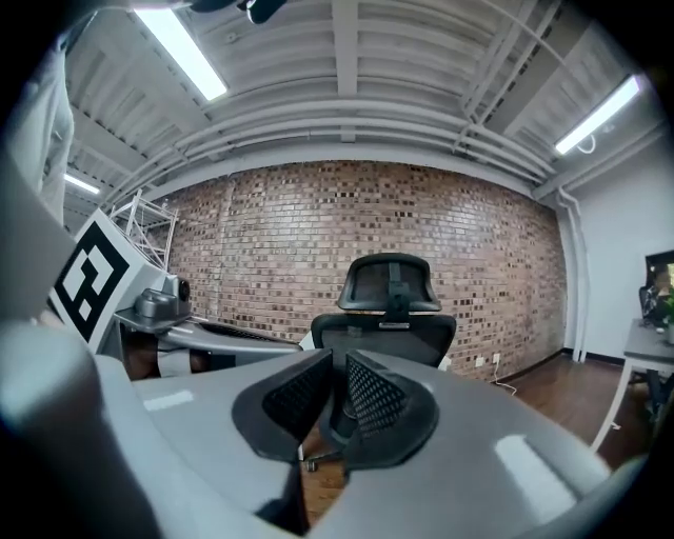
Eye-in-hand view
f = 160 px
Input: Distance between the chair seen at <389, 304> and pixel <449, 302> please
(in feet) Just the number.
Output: 3.8
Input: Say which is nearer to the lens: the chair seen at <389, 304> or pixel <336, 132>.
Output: chair seen at <389, 304>
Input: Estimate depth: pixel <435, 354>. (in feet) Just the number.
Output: 1.6
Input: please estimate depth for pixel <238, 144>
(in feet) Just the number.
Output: 4.1
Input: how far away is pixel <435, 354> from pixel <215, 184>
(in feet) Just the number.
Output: 8.1
